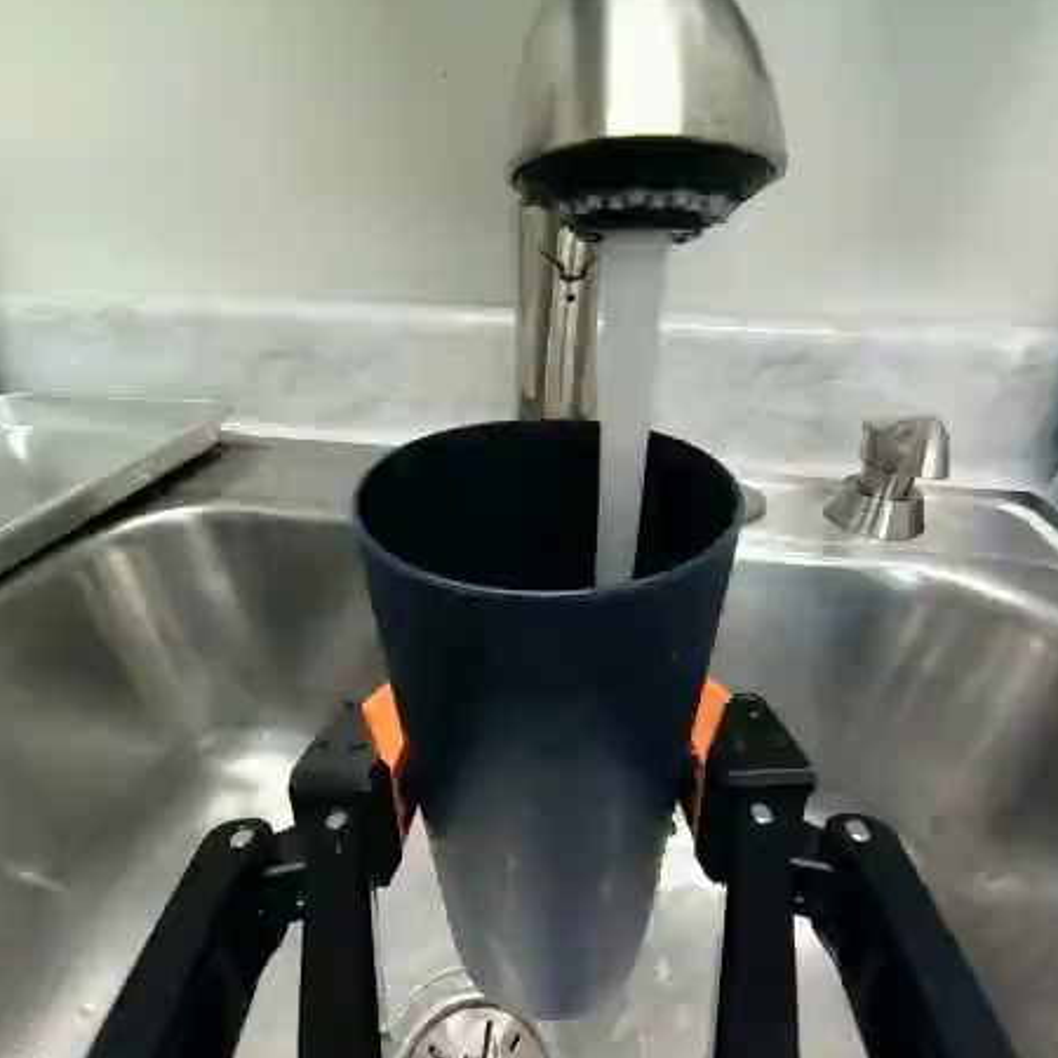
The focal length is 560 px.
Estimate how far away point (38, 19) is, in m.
0.35
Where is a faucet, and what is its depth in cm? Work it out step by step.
Location: (880, 504)
Edge pixels: (866, 535), (920, 417)
Size in pixels = √((920 − 866)² + (535 − 417)²) = 130 px
Actual size ≈ 7.1 cm
Depth = focal length × actual size ÷ size in pixels = 560 × 7.1 ÷ 130 = 30.6 cm
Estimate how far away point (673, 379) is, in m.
0.39
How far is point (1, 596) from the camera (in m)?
0.28
